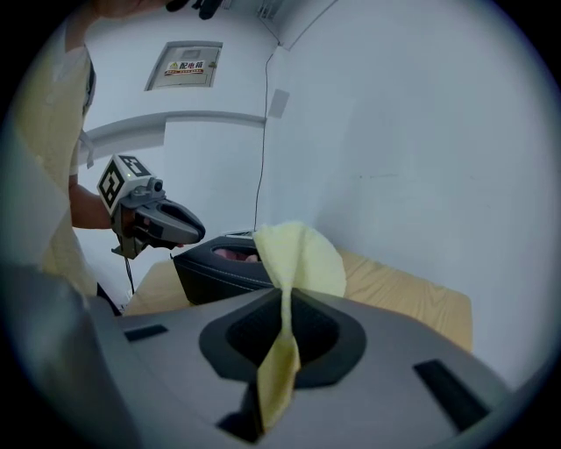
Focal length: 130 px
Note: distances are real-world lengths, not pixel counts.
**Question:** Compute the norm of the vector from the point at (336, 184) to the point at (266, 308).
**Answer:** 520 millimetres.

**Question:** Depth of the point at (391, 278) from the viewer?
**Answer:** 253 millimetres.

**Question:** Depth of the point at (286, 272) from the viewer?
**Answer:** 107 millimetres.

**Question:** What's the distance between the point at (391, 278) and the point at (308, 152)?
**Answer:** 621 millimetres.

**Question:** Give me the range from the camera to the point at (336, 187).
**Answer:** 503 millimetres.

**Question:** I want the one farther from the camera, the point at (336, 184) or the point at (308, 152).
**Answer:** The point at (308, 152).

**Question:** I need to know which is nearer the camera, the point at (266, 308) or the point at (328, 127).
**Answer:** The point at (266, 308).

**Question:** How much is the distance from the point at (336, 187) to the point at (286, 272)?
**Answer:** 484 millimetres.

